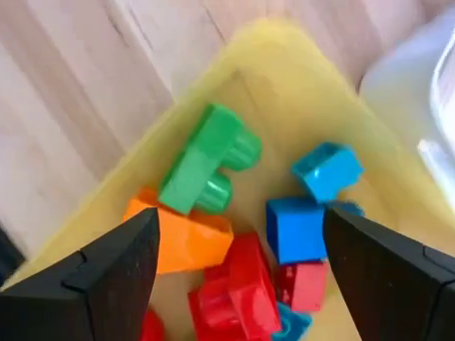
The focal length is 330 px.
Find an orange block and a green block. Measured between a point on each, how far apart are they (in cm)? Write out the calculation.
Orange block: at (185, 236), depth ≈ 18.7 cm
Green block: at (211, 163), depth ≈ 18.1 cm
Offset across the image ≈ 4.5 cm
Depth offset = 18.7 − 18.1 = 0.6 cm
Distance = √(offset across the image² + depth offset²) = √(4.5² + 0.6²) = 4.5 cm
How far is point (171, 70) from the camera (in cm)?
20.2
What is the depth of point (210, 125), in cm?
17.7
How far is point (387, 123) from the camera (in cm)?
18.1
